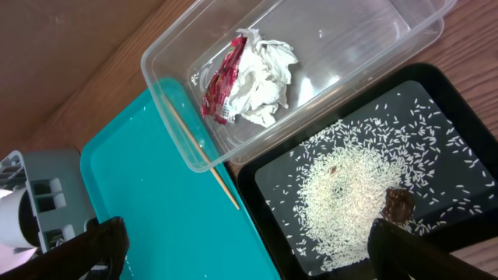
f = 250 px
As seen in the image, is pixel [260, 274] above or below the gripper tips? In the image, pixel [260, 274] is below the gripper tips.
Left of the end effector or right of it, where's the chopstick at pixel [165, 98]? Left for the chopstick at pixel [165, 98].
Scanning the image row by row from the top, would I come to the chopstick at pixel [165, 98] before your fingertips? Yes.
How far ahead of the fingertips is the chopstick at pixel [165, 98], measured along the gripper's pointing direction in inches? Around 10.0 inches to go.
